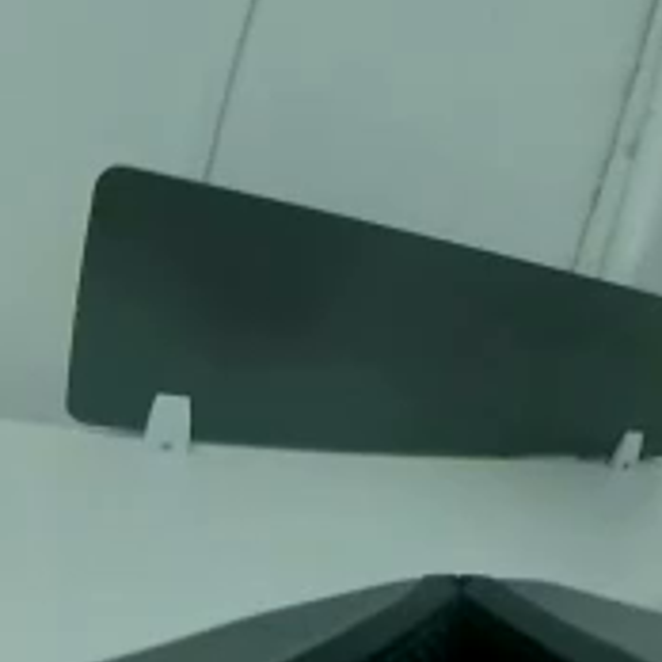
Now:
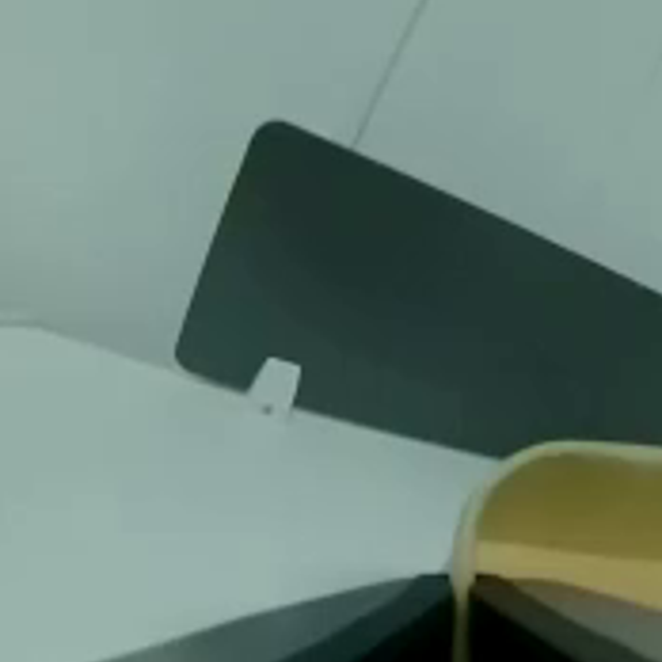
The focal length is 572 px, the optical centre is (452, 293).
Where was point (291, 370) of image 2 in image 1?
[181, 404]
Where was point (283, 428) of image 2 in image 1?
[185, 463]
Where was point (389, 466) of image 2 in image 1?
[299, 479]
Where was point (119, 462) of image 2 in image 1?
[24, 515]
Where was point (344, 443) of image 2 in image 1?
[253, 469]
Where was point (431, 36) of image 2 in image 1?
[259, 64]
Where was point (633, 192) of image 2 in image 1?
[489, 174]
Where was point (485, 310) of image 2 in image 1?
[356, 307]
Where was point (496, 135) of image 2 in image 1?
[341, 145]
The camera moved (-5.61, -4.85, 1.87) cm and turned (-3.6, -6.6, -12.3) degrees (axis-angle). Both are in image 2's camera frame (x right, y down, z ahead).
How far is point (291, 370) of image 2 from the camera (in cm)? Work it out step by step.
Same point in image 1: (181, 404)
Lens distortion: too large to triangulate
Estimated depth ≈ 50.1 cm
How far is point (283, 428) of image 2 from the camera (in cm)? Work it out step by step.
Same point in image 1: (185, 463)
Lens distortion: too large to triangulate
Estimated depth ≈ 50.7 cm
